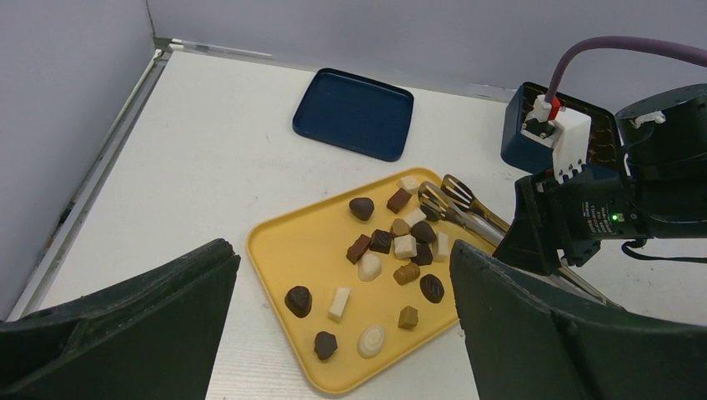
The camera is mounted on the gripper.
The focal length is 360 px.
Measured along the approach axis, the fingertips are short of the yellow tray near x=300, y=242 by 173 millimeters.
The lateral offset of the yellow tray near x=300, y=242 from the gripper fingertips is 62 millimeters left.
